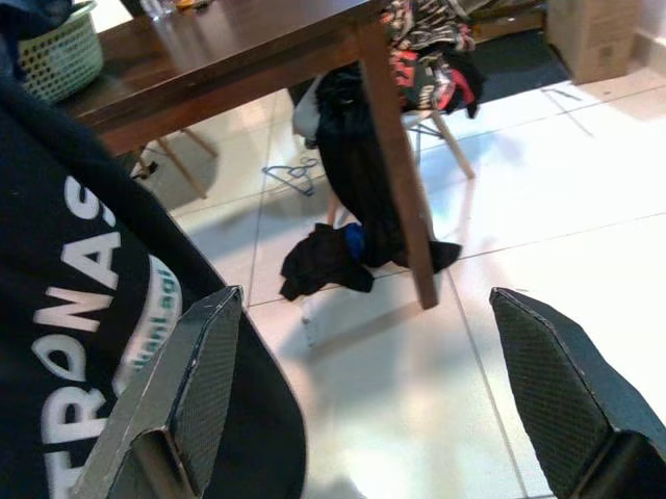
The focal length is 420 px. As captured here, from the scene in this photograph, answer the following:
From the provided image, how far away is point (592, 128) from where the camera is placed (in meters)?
1.275

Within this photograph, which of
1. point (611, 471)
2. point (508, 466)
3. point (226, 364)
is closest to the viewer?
point (611, 471)

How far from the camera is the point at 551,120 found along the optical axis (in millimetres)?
1360

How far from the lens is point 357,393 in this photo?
0.920 m

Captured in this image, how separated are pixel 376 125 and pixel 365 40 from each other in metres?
0.136

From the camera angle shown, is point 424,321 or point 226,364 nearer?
point 226,364

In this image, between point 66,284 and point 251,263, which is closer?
point 66,284

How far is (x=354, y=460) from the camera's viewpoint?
83.2cm

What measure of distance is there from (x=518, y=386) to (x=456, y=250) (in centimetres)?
103.0

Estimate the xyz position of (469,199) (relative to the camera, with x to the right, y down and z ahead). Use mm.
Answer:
(391, -133, 1221)

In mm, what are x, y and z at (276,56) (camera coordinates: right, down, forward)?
(-81, -263, 588)

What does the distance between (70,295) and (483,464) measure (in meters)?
0.754

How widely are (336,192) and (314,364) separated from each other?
42.1 centimetres

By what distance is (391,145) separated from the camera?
728 millimetres

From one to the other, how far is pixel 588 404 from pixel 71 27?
78.8 cm

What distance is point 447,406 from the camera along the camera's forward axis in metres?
0.846

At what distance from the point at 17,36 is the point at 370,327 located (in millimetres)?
842

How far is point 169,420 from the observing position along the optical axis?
0.069 meters

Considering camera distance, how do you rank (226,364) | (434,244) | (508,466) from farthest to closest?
1. (434,244)
2. (508,466)
3. (226,364)

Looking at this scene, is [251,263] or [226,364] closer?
[226,364]

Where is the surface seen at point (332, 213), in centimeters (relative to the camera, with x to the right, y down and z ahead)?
(-0.5, -8.9, 120.3)

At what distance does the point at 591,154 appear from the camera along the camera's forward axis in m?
1.204

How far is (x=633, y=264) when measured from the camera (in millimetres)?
927
